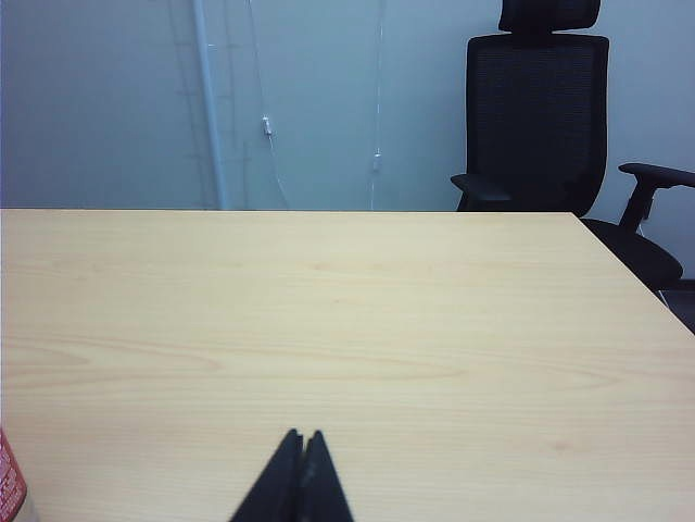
viewer distance to the spot at column 382, row 245 ... 0.6 m.
point-to-point distance the spot at column 129, row 100–the spot at column 14, row 112 ... 0.4 m.
camera range to the spot at column 633, row 102 ... 1.7 m.
camera range to the spot at column 49, row 141 ... 1.9 m.
estimated depth of the spot at column 129, row 100 ... 1.8 m.
the spot at column 46, row 65 vs the spot at column 292, row 361 nearer ... The spot at column 292, row 361.
